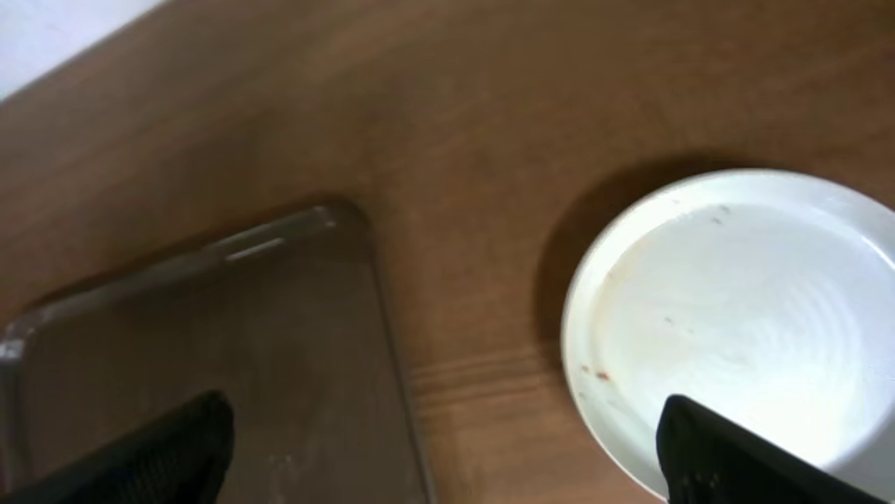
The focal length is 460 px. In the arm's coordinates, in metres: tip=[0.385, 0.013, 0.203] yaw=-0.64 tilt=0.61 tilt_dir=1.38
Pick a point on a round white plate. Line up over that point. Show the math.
Round white plate: at (741, 336)
Where the gripper would land: (539, 339)
Gap right in the picture ≈ 0.114 m
Gap up in the picture ≈ 0.005 m
Picture right, in the arm's axes = (cos(yaw), sin(yaw)) = (cos(-0.64), sin(-0.64)) = (0.802, -0.597)
Picture up, in the arm's axes = (-sin(yaw), cos(yaw)) = (0.597, 0.802)
Move = gap right · picture right + gap up · picture up = 0.114 · (0.802, -0.597) + 0.005 · (0.597, 0.802) = (0.094, -0.064) m
Goal = tip + move = (0.385, 0.013) + (0.094, -0.064) = (0.479, -0.051) m
Distance to move = √(0.094² + (-0.064)²) = 0.114 m
Lined up before the move (within 0.02 m)? 0.114 ≥ 0.02, so no
